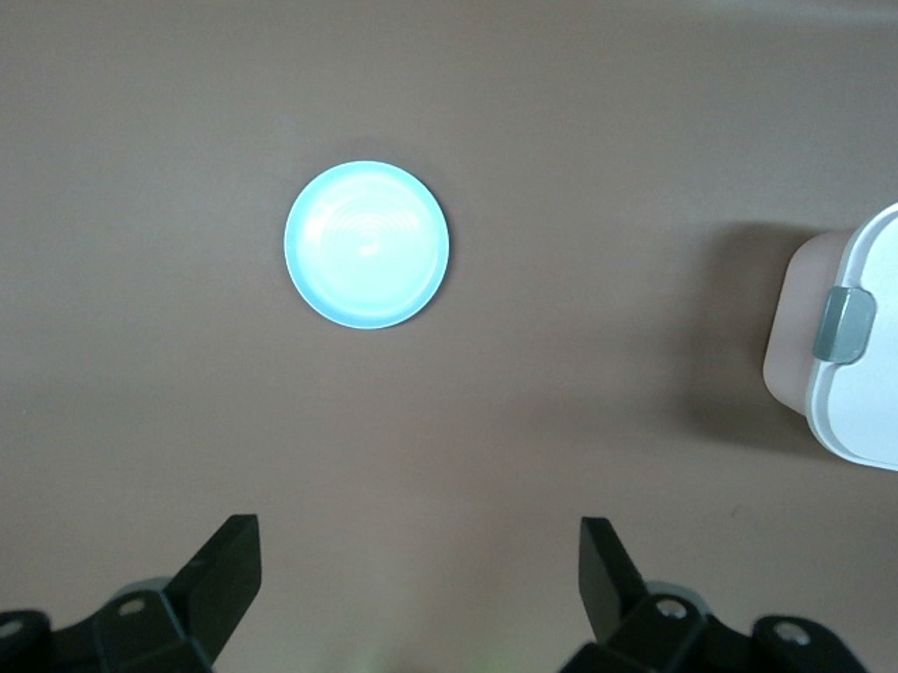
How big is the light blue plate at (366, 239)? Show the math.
Real size: about 18.5 cm
Edges: (366, 161), (366, 328)
Size in pixels = 328 - 161 = 167 px
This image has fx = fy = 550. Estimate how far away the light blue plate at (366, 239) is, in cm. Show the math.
Depth = focal length * real size / size in pixels = 550 * 18.5 / 167 = 60.9 cm
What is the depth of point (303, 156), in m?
0.613
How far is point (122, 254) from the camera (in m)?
0.638
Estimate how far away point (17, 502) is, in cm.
68.9
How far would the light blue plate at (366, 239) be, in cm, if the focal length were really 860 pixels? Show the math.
Depth = focal length * real size / size in pixels = 860 * 18.5 / 167 = 95.3 cm
